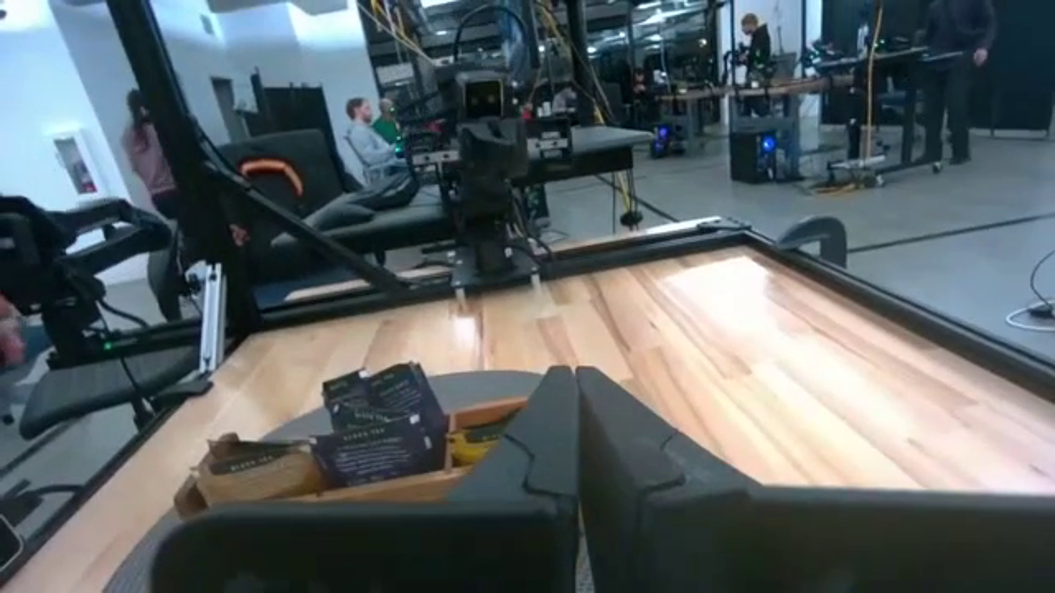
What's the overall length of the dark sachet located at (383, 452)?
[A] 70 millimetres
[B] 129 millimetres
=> [A] 70 millimetres
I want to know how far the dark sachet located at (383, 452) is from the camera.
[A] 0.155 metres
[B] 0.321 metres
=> [B] 0.321 metres
